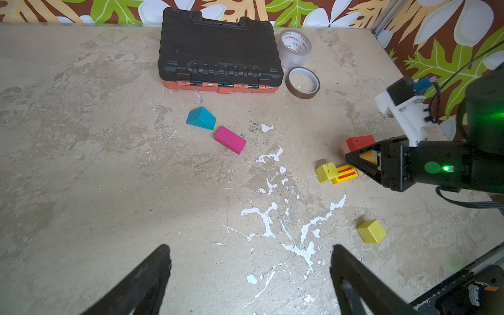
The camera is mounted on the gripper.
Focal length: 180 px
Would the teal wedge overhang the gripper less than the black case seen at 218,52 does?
yes

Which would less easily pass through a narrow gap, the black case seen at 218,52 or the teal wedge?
the black case

